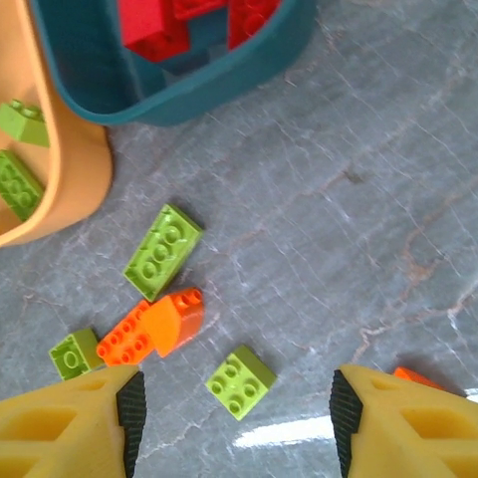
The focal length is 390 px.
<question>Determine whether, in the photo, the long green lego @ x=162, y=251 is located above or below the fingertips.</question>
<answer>Above</answer>
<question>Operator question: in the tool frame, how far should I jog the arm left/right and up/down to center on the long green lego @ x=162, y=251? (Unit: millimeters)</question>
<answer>Left 52 millimeters, down 57 millimeters</answer>
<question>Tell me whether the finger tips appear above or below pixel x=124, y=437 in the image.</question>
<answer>Above</answer>
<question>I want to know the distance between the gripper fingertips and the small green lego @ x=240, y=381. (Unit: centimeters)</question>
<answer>15.9 centimeters</answer>
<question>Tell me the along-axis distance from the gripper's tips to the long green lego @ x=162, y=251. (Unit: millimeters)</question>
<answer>173 millimeters</answer>
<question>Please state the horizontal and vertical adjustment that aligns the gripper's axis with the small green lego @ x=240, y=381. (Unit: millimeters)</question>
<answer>Right 2 millimeters, down 115 millimeters</answer>
